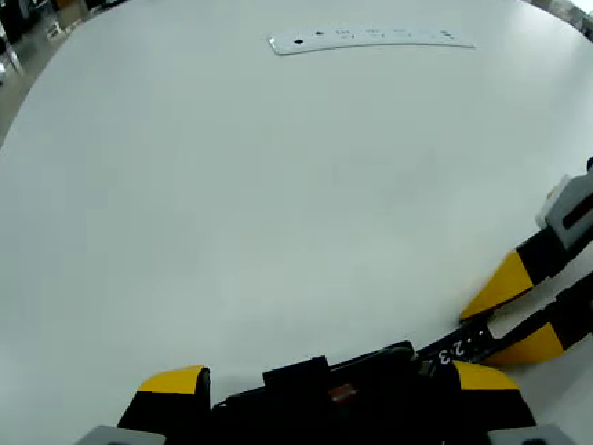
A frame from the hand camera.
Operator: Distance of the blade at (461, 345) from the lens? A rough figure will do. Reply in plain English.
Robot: In camera coordinates, the blade at (461, 345) has a depth of 5 inches.
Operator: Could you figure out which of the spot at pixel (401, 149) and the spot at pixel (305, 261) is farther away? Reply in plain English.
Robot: Seen from the camera, of the spot at pixel (401, 149) and the spot at pixel (305, 261) the further one is the spot at pixel (401, 149).
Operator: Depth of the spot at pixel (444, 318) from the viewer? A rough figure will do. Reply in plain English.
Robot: By my estimate, the spot at pixel (444, 318) is 6 inches from the camera.
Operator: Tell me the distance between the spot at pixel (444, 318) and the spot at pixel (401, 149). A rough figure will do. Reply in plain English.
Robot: The straight-line distance between the spot at pixel (444, 318) and the spot at pixel (401, 149) is 5 inches.
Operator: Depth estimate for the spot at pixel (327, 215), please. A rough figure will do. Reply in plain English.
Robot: Looking through the camera, the spot at pixel (327, 215) is about 7 inches away.
